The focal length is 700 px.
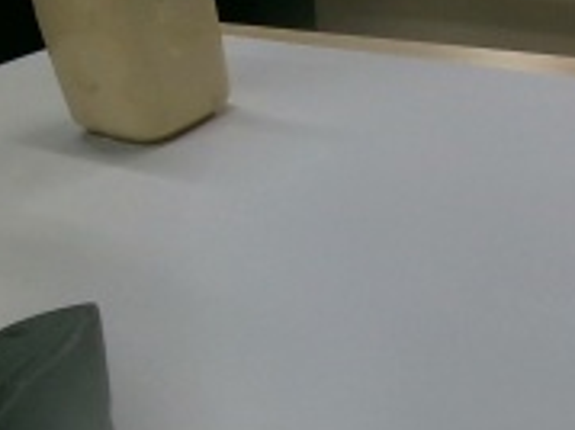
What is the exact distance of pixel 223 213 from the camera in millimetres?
341

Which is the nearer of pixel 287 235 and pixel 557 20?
pixel 287 235

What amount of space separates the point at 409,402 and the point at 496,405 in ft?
0.09

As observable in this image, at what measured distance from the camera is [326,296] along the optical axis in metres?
0.27

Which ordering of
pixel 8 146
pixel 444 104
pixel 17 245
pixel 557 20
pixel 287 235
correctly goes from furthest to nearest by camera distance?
pixel 557 20, pixel 8 146, pixel 444 104, pixel 17 245, pixel 287 235

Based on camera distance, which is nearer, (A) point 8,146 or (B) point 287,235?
(B) point 287,235

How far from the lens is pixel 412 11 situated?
1.68m

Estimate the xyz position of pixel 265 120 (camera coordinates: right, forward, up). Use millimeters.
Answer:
(-12, 441, 57)

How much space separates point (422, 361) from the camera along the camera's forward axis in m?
0.23

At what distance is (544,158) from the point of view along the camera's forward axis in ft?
1.12

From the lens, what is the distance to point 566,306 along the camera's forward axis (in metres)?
0.24

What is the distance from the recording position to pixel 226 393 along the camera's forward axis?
0.23 metres

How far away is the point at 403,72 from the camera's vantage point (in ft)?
1.59

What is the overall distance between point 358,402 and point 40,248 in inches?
7.42

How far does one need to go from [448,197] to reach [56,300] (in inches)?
6.91

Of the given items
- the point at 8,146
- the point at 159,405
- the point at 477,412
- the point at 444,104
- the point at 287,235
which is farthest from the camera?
the point at 8,146

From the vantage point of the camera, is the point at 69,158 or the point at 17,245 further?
the point at 69,158

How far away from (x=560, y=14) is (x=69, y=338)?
157.3cm

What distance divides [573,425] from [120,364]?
6.07 inches

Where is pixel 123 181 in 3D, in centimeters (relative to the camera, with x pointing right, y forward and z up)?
(-8.6, 39.4, 1.7)

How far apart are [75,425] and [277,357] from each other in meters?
0.16

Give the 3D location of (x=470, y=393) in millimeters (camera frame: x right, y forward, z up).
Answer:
(57, 208, -55)

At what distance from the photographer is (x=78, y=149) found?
44.5cm
